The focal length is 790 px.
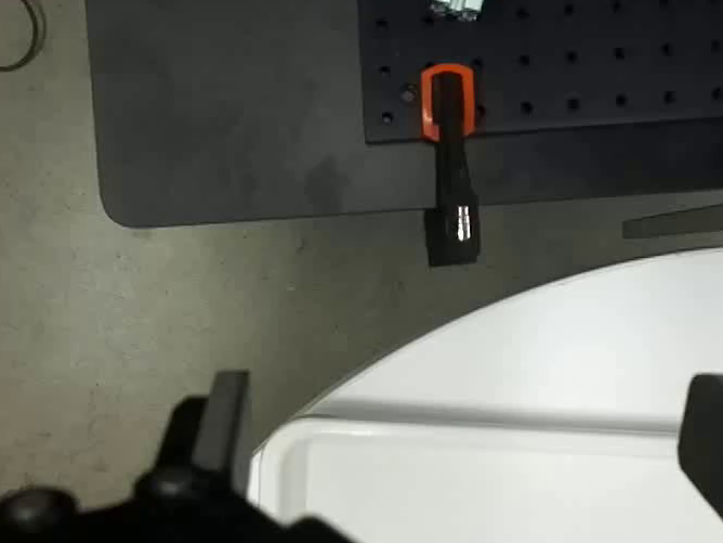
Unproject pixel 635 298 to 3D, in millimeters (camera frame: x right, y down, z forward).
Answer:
(163, 17, 485)

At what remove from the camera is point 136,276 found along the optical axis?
138.5 centimetres

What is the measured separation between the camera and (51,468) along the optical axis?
1396mm

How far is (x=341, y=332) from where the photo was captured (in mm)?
1368

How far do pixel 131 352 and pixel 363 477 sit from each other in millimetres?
991

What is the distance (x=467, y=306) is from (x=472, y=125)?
890 millimetres

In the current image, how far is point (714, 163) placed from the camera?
1.601 ft

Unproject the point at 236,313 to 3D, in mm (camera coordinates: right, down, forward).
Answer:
(-220, 74, 1377)

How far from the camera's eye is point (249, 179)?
503mm

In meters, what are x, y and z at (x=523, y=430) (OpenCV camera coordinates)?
(0.096, 0.096, 0.478)

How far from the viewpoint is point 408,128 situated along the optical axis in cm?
49.3

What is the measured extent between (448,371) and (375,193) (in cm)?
12.0

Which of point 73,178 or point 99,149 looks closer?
point 99,149

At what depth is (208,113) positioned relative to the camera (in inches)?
19.73

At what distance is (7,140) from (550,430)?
4.028 feet

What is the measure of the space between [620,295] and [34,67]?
1.230m

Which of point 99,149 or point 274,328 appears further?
point 274,328

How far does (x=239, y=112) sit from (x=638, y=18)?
9.50 inches

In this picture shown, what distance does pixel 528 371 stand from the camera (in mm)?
488

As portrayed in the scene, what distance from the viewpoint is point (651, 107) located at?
1.570 feet
